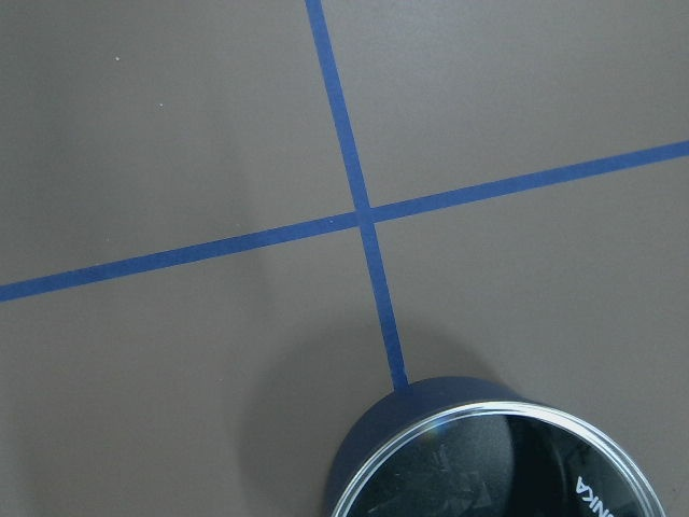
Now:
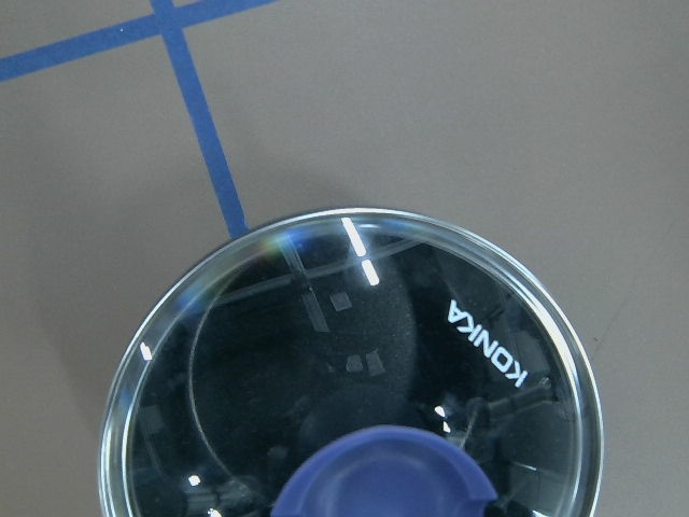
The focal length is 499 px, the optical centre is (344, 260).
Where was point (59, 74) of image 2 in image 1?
[282, 250]
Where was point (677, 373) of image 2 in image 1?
out of view
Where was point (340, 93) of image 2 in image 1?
[485, 278]
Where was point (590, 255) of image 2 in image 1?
[672, 420]
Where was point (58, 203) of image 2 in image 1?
[268, 343]
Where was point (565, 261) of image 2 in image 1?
[652, 423]
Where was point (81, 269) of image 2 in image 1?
[277, 395]
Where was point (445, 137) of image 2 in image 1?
[563, 317]
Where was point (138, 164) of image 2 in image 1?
[330, 319]
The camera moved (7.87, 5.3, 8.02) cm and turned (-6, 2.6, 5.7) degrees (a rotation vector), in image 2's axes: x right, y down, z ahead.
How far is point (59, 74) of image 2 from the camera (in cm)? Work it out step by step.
Same point in image 1: (282, 250)
Lens distortion: small
Without the rotation = (282, 250) rotated by (6, -2.6, -5.7) degrees = (255, 205)
Shift in x = 255 - 59 = 196 px
Pixels from centre = 255 - 344 = -89 px
Depth = (focal length × move right - pixels from centre × move ahead) / shift = (499 × 7.87 - (-89) × 8.02) / 196 = (3927.13 - (-713.78)) / 196 = 4640.91 / 196 = 23.7 cm
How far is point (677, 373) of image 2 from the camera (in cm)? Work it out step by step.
Same point in image 1: out of view, so can't triangulate
Estimated depth ≈ 28.4 cm
